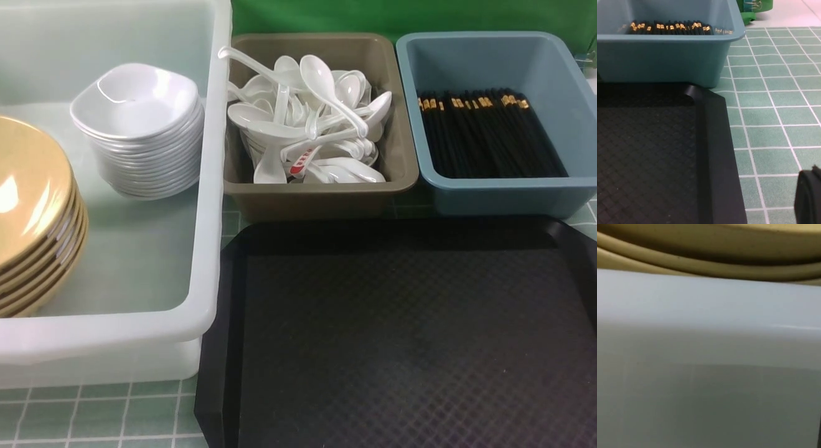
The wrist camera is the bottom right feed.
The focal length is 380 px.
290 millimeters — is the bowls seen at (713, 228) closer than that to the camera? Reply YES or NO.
YES

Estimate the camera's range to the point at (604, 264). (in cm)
It's about 17.8 centimeters away.

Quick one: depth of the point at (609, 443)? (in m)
About 0.219 meters.

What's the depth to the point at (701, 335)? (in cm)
Roughly 13.2 centimeters from the viewpoint.

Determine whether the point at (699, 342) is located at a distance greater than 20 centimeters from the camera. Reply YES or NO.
NO

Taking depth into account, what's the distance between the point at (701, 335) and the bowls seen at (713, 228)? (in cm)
They're about 5.0 centimeters apart.

